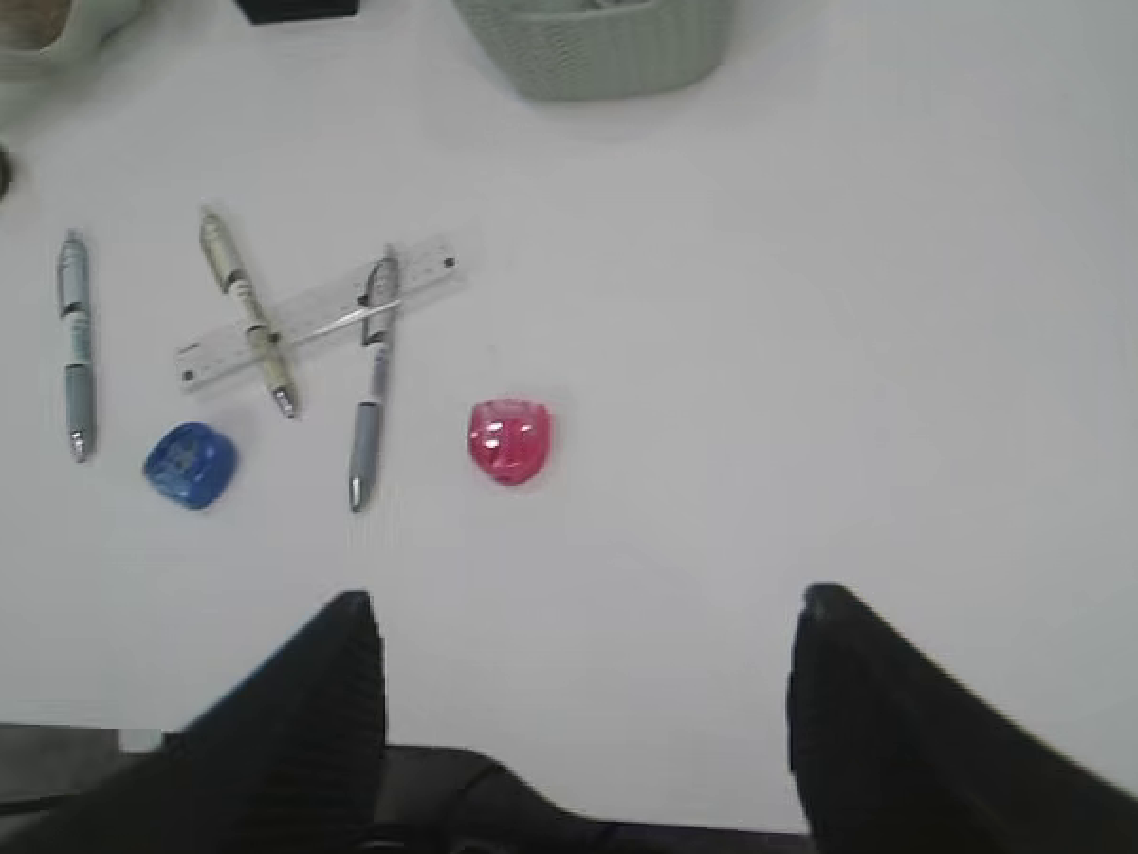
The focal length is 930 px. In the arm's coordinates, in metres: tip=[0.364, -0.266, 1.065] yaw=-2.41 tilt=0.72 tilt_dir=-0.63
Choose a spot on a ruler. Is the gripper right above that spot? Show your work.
Ruler: at (313, 314)
Going straight down, the gripper lands at: (693, 659)
Gap right in the image: about -0.193 m
Gap up in the image: about 0.180 m
Image right, in the arm's axes = (cos(yaw), sin(yaw)) = (cos(-2.41), sin(-2.41)) = (-0.744, -0.668)
Image up, in the arm's axes = (-sin(yaw), cos(yaw)) = (0.668, -0.744)
Move = gap right * image right + gap up * image up = -0.193 * (-0.744, -0.668) + 0.180 * (0.668, -0.744) = (0.264, -0.005) m
Target = tip + move = (0.364, -0.266) + (0.264, -0.005) = (0.628, -0.271) m
Length of the move = sqrt(0.264^2 + (-0.005)^2) = 0.264 m
Lined up (within 0.02 m)? 0.264 >= 0.02, so no
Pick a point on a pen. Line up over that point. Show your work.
Pen: at (234, 283)
Going straight down, the gripper lands at: (693, 659)
Gap right in the image: about -0.240 m
Gap up in the image: about 0.202 m
Image right, in the arm's axes = (cos(yaw), sin(yaw)) = (cos(-2.41), sin(-2.41)) = (-0.744, -0.668)
Image up, in the arm's axes = (-sin(yaw), cos(yaw)) = (0.668, -0.744)
Move = gap right * image right + gap up * image up = -0.240 * (-0.744, -0.668) + 0.202 * (0.668, -0.744) = (0.313, 0.010) m
Target = tip + move = (0.364, -0.266) + (0.313, 0.010) = (0.677, -0.256) m
Length of the move = sqrt(0.313^2 + 0.010^2) = 0.313 m
Lined up before moving (within 0.02 m)? 0.313 >= 0.02, so no
